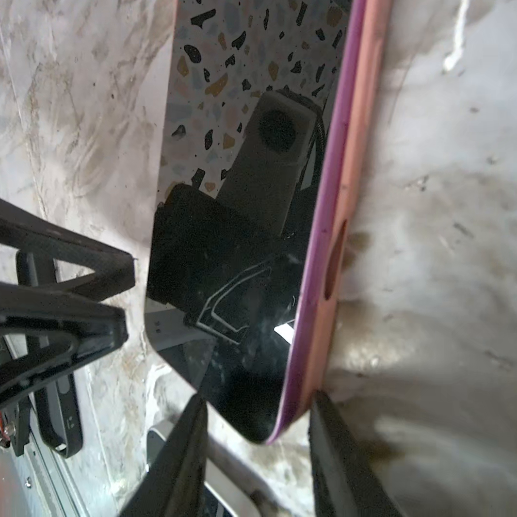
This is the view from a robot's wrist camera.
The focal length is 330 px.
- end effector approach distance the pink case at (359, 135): 2 centimeters.
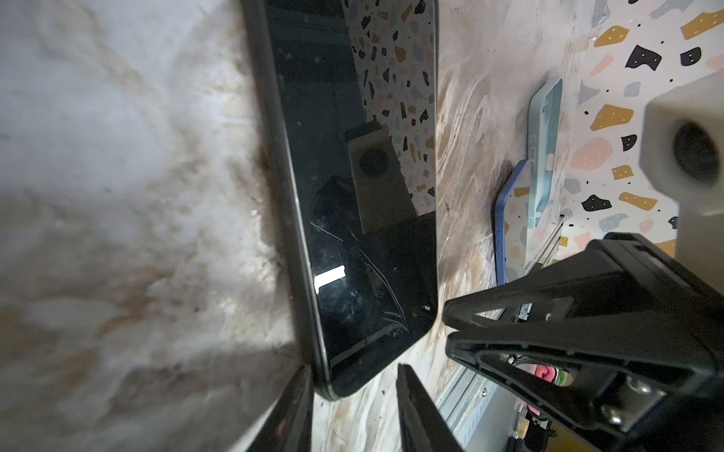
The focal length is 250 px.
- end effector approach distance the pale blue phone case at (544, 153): 23 centimeters.
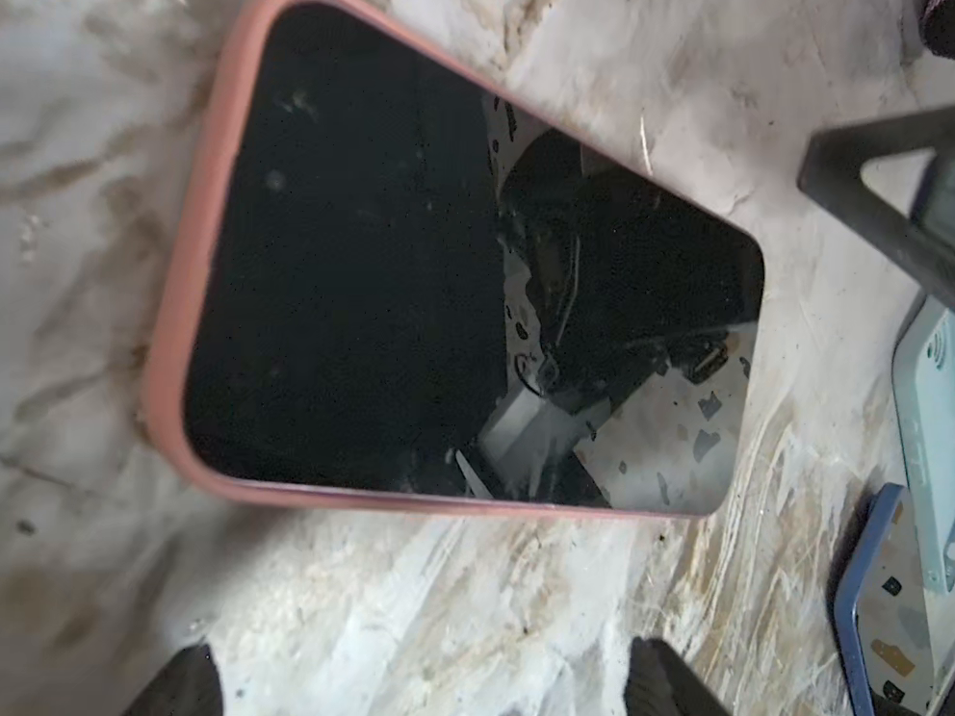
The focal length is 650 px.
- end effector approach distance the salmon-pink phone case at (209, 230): 3 centimeters.
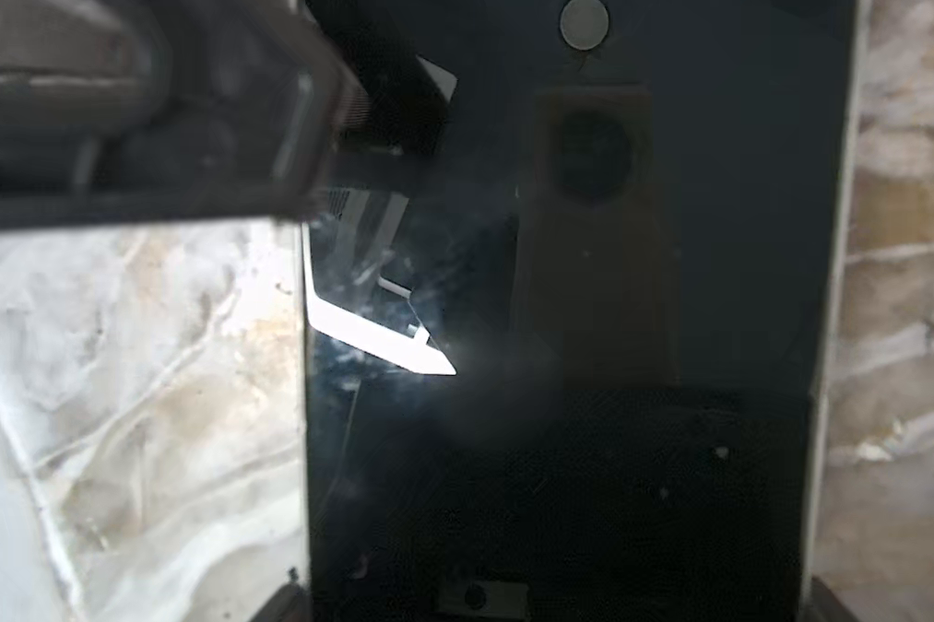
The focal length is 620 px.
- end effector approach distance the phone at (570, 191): 3 centimeters.
